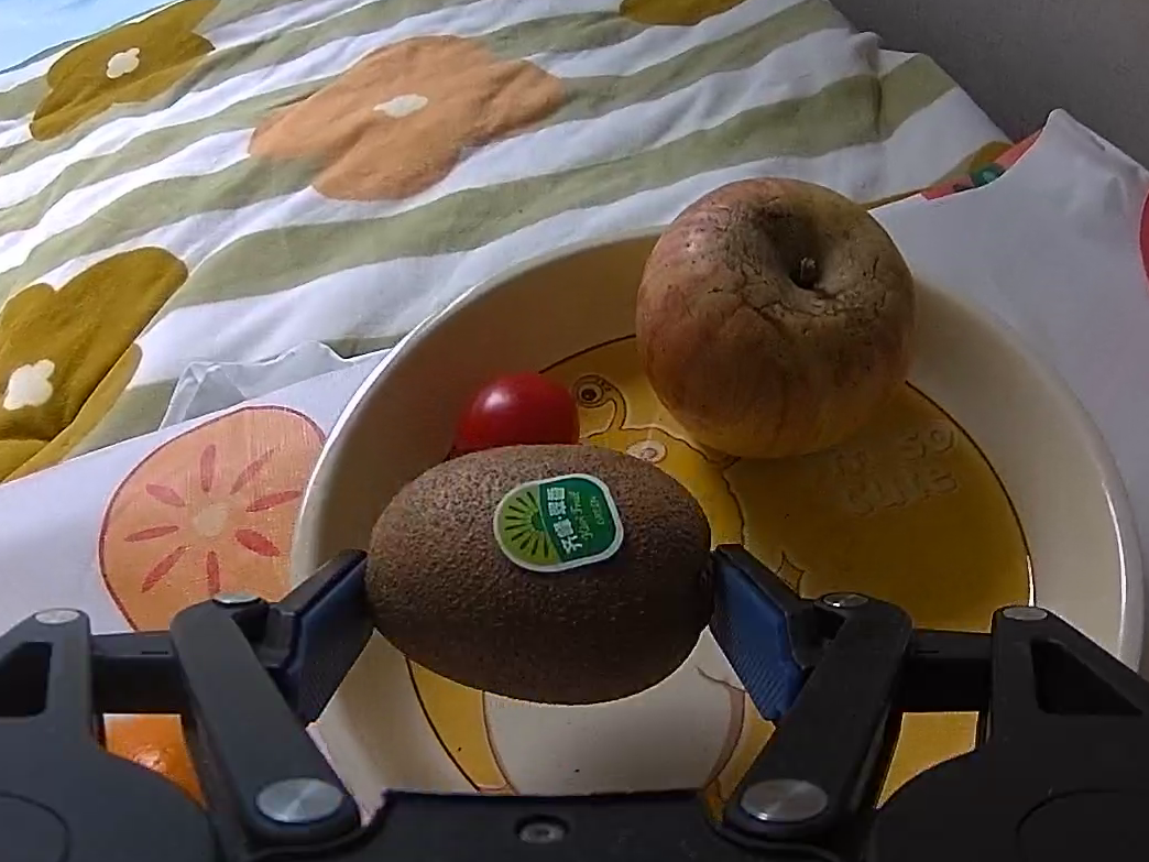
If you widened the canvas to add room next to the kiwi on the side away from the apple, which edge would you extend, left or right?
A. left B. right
A
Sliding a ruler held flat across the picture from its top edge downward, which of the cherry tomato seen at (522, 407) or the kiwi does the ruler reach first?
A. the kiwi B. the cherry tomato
B
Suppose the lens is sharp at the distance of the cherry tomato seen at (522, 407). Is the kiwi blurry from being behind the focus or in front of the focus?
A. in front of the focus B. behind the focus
A
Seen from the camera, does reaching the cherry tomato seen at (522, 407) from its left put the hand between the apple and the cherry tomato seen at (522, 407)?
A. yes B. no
B
